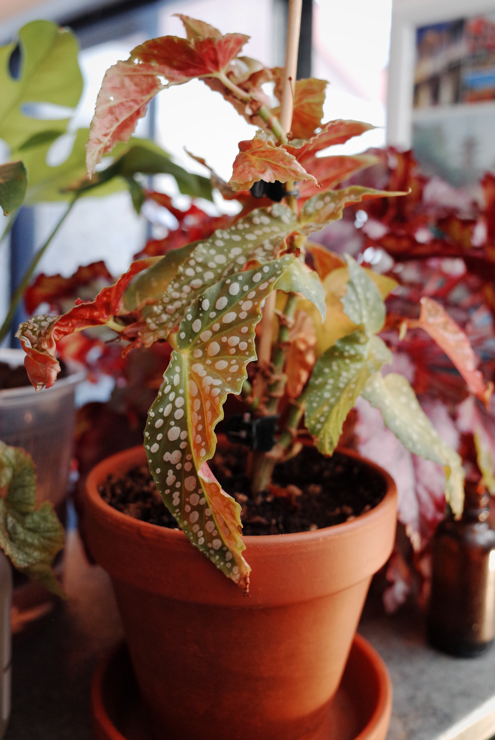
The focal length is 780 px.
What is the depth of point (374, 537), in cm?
39.9
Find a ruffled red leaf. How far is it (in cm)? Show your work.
Position in the image: (66, 325)
Endpoints: (24, 365), (149, 261)
Size in pixels = √((149 − 24)² + (365 − 261)²) = 163 px
Physical size ≈ 7.1 cm
Depth = focal length × physical size ÷ size in pixels = 780 × 7.1 ÷ 163 = 34.0 cm
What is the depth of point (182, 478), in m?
0.337
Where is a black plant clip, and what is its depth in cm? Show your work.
Position in the image: (252, 431)
Endpoints: (223, 425), (274, 436)
Size in pixels = √((274 − 223)² + (436 − 425)²) = 52 px
Physical size ≈ 2.9 cm
Depth = focal length × physical size ÷ size in pixels = 780 × 2.9 ÷ 52 = 43.5 cm
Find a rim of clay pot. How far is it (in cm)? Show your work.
Position in the image: (271, 550)
Endpoints: (89, 538), (387, 556)
Size in pixels = √((387 − 89)² + (556 − 538)²) = 299 px
Physical size ≈ 14.4 cm
Depth = focal length × physical size ÷ size in pixels = 780 × 14.4 ÷ 299 = 37.6 cm
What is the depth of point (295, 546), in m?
0.368
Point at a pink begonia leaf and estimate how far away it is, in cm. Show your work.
Position in the image: (149, 82)
Endpoints: (86, 146), (240, 33)
Size in pixels = √((240 − 86)² + (146 − 33)²) = 191 px
Physical size ≈ 9.0 cm
Depth = focal length × physical size ÷ size in pixels = 780 × 9.0 ÷ 191 = 36.8 cm
